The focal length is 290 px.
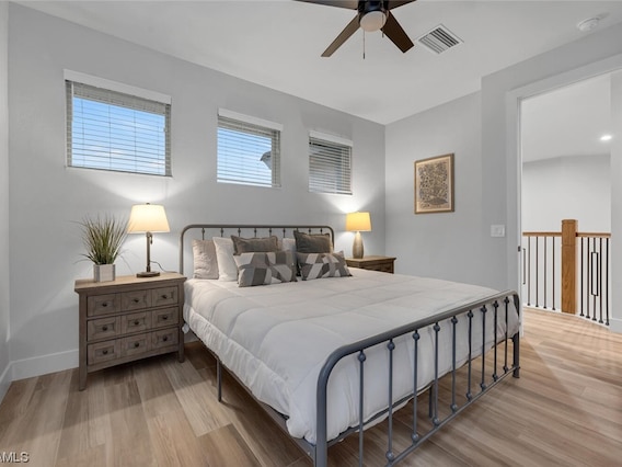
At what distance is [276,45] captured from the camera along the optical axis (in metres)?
2.81

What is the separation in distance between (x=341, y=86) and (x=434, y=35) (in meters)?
1.18

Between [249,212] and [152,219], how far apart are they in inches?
45.2

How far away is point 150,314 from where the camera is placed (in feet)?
7.98

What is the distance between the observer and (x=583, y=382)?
89.5 inches

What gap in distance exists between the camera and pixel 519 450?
5.15ft

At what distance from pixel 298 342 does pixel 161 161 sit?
2506 mm

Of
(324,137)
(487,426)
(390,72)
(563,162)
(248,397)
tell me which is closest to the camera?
(487,426)

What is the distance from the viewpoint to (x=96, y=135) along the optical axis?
2.62 meters

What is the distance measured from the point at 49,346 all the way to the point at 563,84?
5.18 metres

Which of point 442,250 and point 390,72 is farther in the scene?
point 442,250

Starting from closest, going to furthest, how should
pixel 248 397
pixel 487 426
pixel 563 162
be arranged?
1. pixel 487 426
2. pixel 248 397
3. pixel 563 162

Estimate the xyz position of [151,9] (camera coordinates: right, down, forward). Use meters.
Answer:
(-1.29, -1.80, 2.34)

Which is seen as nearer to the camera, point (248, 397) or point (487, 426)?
point (487, 426)

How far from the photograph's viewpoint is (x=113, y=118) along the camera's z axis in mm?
2694

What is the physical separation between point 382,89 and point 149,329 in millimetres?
3682

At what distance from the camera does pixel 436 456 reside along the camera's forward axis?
1.53 metres

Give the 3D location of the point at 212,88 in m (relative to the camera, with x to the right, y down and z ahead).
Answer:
(-1.08, -1.60, 3.21)

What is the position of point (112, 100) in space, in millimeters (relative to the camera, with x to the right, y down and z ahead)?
(-1844, -1233, 2688)

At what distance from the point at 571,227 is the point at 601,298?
102 cm

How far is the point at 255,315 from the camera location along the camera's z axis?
1652 millimetres

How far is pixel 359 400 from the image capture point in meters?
1.21
